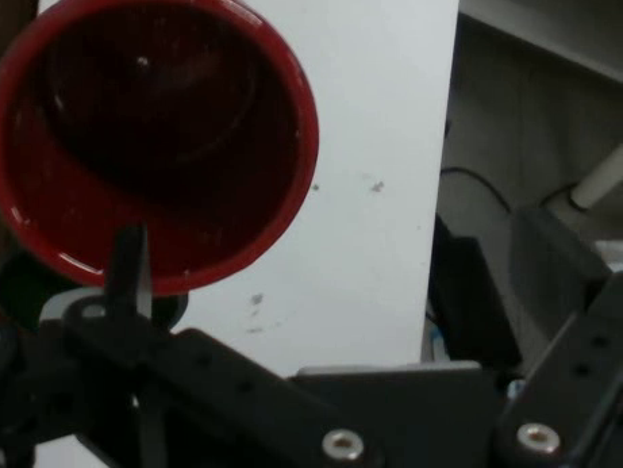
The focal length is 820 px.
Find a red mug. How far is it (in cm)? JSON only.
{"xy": [150, 102], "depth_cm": 32.6}
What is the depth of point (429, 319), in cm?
117.4
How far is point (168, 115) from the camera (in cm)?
32.8
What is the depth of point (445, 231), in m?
1.237
